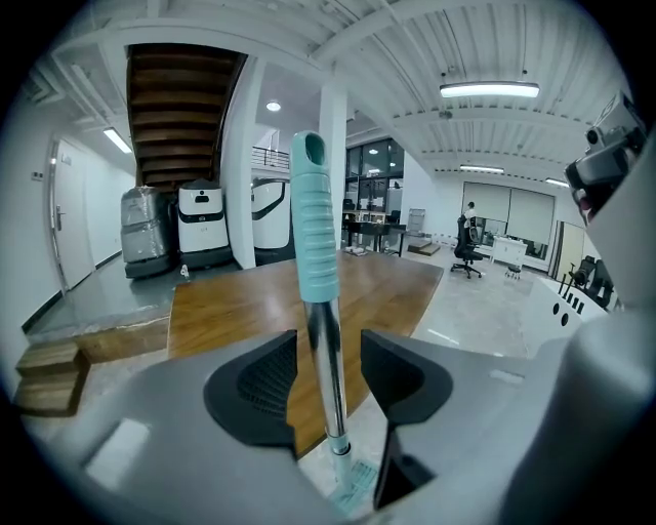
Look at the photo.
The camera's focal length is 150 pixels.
which of the upright mop at [315, 231] and the surface at [465, 318] does the camera see from farther away the surface at [465, 318]
how far away is the upright mop at [315, 231] from the surface at [465, 318] 2150 mm
What's the camera's distance to the surface at [299, 388]? 177 mm
Checking: how far is the surface at [347, 367] from the surface at [415, 152]? 4558 mm
The surface at [209, 170] to the surface at [353, 280], how far? 3036 mm
